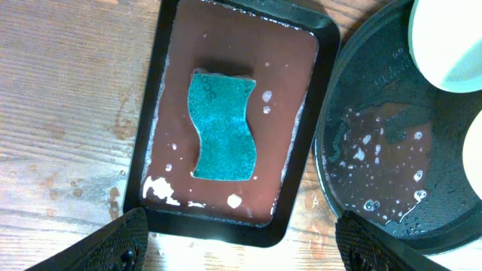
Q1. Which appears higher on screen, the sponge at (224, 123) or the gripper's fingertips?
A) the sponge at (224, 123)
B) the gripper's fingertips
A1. A)

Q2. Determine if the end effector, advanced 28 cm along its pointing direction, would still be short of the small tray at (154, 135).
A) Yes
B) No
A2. B)

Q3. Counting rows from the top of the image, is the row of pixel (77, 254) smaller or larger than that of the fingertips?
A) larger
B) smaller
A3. A)

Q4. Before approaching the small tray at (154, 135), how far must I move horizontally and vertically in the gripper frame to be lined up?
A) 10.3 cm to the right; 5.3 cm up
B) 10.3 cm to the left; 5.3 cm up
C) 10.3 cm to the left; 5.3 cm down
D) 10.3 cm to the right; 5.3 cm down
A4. C)

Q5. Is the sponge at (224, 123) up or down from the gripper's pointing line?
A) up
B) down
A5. B)

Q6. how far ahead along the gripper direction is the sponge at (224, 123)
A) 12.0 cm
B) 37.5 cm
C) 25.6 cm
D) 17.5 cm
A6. D)

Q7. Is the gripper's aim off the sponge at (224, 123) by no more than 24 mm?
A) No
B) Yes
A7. A)

